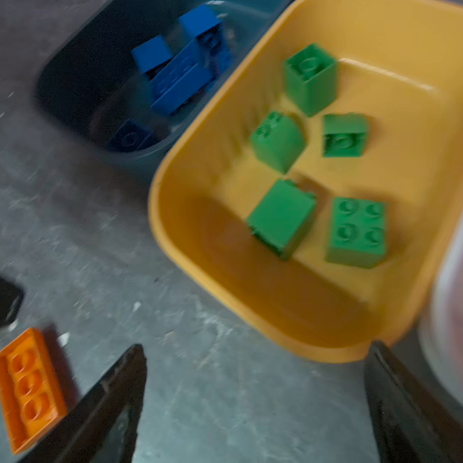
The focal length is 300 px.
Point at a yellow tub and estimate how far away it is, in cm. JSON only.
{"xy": [429, 60], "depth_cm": 24.2}
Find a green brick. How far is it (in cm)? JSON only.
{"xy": [358, 217], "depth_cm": 18.4}
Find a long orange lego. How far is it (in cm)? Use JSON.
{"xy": [24, 374], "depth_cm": 20.7}
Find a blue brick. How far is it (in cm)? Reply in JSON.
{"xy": [133, 137], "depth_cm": 26.9}
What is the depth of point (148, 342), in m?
0.214
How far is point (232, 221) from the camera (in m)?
0.239
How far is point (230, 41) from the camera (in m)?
0.327
